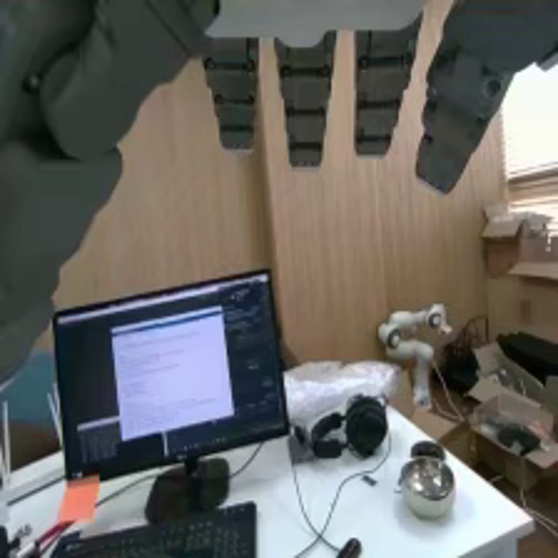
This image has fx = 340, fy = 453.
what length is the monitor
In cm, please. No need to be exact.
54
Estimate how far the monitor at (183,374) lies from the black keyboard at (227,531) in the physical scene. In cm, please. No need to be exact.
29
